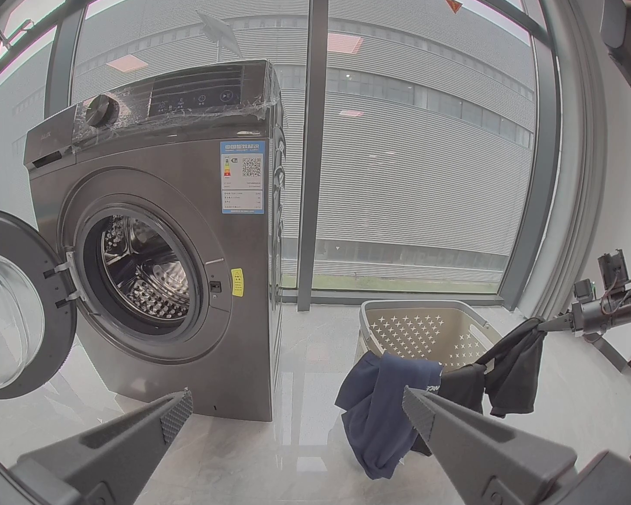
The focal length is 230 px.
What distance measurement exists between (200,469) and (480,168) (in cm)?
182.8

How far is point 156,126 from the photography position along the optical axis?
0.277m

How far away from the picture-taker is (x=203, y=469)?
37.1 centimetres

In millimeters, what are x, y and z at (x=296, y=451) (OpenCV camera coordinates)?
(-42, 544, 473)

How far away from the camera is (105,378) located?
1.523 feet

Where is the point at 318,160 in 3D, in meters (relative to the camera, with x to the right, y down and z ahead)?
(0.019, -0.389, 0.928)

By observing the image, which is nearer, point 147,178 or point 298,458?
point 147,178

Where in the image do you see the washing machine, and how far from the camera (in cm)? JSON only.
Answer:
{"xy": [164, 276], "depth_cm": 64.7}

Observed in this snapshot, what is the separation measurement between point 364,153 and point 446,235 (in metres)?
0.692

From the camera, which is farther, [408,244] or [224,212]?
[408,244]

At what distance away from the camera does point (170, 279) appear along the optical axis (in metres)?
0.647

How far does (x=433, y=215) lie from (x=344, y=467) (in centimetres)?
125.7

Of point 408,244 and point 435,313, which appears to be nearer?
point 435,313

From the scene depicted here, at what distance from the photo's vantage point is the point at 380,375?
1.262 feet

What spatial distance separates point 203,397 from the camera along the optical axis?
485 millimetres

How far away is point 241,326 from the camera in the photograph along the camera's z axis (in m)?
0.411

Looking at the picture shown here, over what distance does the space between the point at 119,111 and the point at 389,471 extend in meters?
0.884

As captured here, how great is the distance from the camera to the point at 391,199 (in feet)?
3.855
